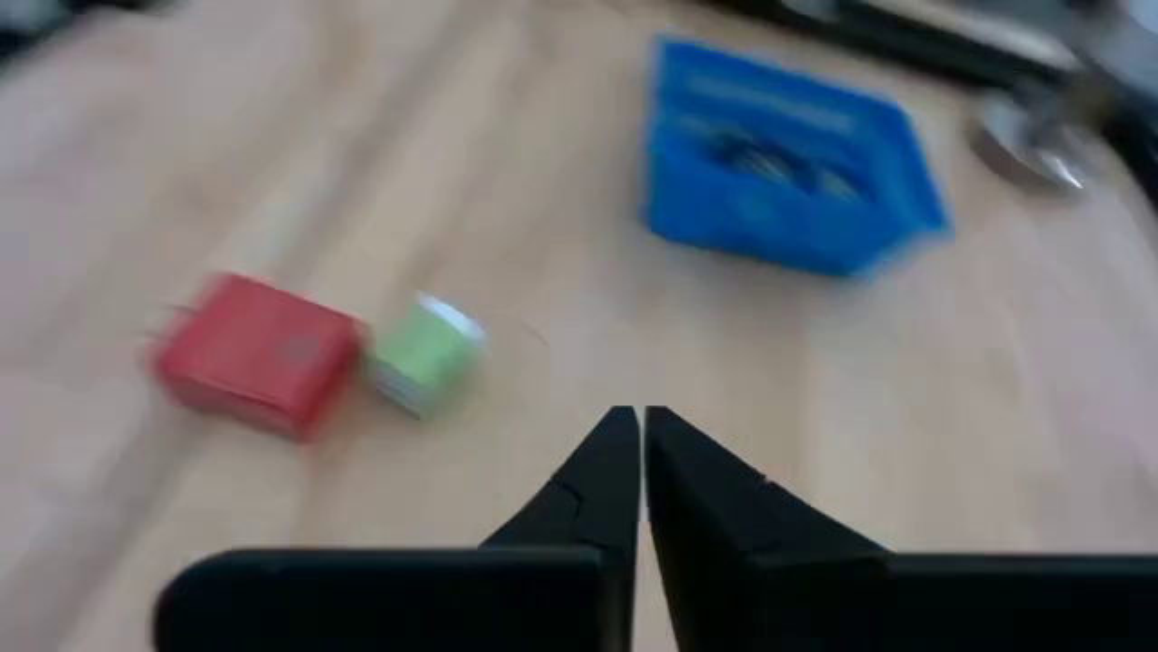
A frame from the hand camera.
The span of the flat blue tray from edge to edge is 15 centimeters.
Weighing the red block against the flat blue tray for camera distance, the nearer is the red block.
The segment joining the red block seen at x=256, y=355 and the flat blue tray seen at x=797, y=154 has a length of 31 centimeters.
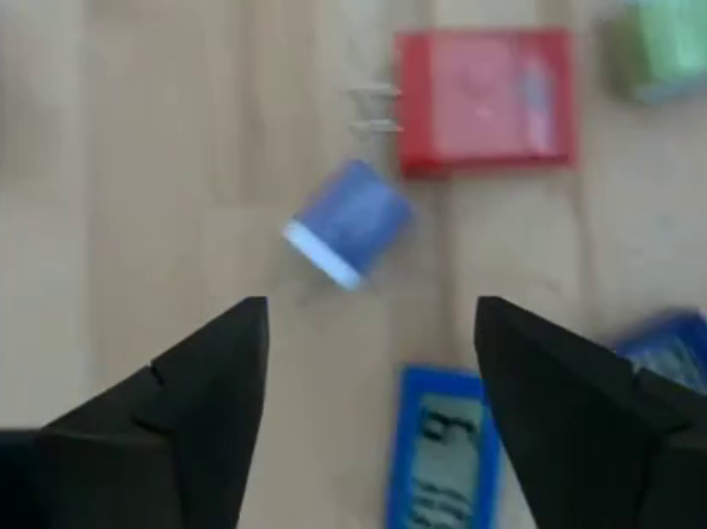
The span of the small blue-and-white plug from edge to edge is 4 centimeters.
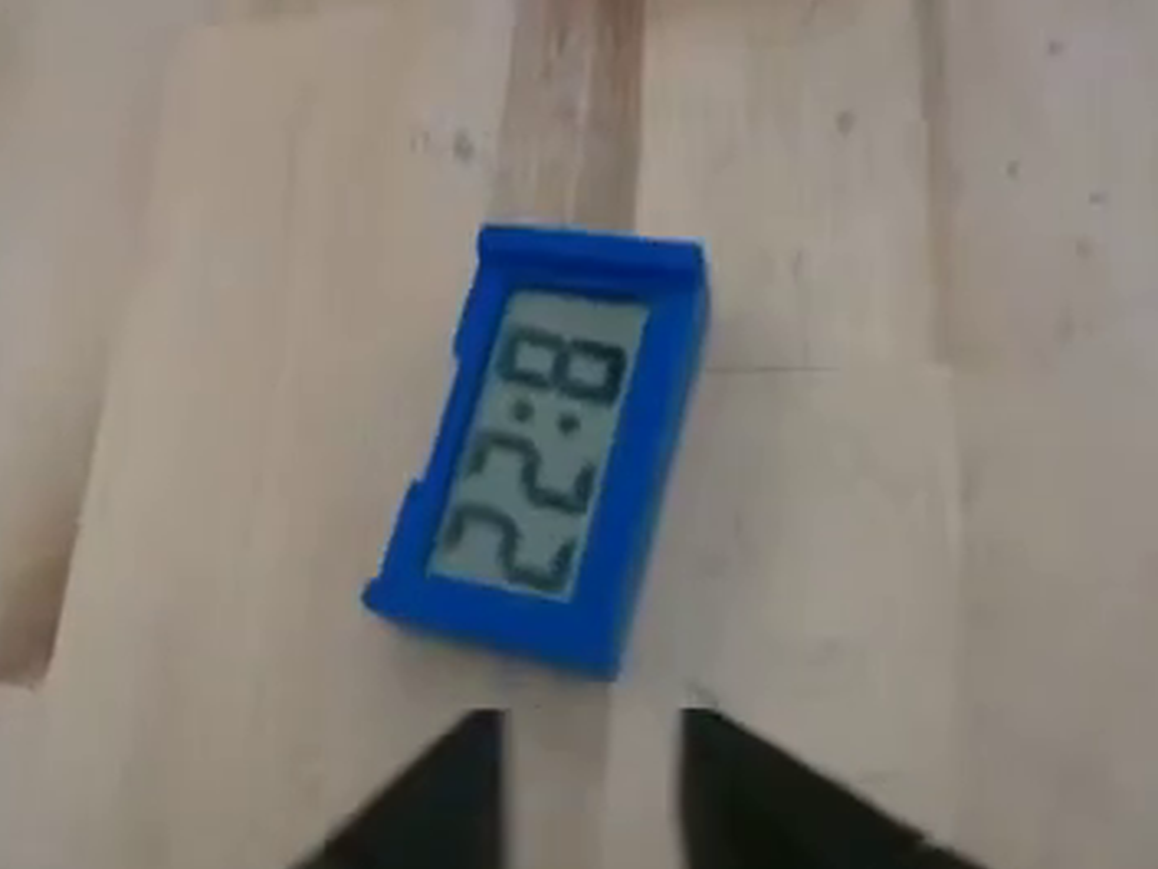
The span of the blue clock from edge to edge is 3 centimeters.
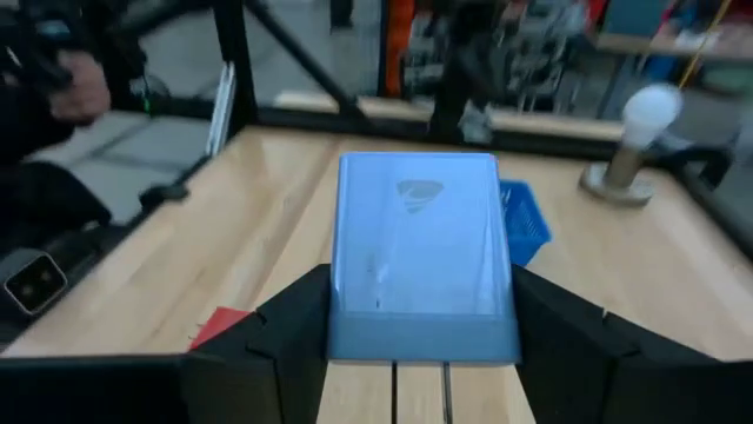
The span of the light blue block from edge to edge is 4 centimeters.
